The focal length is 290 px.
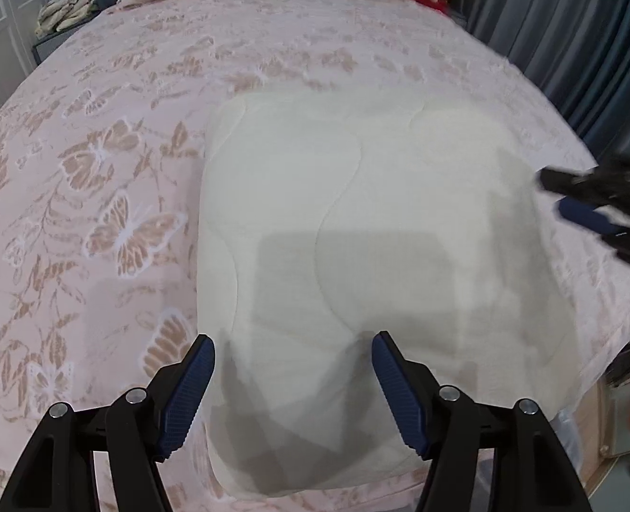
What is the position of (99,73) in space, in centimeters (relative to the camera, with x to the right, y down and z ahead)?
(-46.8, -41.5, 42.0)

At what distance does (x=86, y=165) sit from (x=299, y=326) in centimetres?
37.6

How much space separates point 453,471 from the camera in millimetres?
44

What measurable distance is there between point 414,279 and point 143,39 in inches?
33.48

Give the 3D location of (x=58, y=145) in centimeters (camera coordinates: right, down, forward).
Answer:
(-40.5, -18.1, 30.5)

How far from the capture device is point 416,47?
2.031 feet

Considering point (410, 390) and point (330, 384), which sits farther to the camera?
point (330, 384)

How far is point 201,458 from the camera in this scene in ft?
0.561

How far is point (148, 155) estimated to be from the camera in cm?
30.8

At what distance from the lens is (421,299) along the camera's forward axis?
14.1 cm

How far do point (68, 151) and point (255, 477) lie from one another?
0.475 metres

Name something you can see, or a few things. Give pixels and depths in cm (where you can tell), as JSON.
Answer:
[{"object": "cream quilted blanket", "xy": [363, 246]}, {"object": "butterfly-print bedspread", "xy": [79, 189], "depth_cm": 27.3}]

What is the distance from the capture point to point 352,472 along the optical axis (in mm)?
110

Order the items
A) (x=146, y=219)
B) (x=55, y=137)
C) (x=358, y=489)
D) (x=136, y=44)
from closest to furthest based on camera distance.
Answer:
(x=358, y=489), (x=146, y=219), (x=55, y=137), (x=136, y=44)

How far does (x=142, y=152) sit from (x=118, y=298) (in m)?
0.200

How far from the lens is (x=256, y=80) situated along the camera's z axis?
0.407 metres

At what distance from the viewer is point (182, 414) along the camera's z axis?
2.85 inches

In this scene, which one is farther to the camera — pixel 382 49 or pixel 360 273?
pixel 382 49
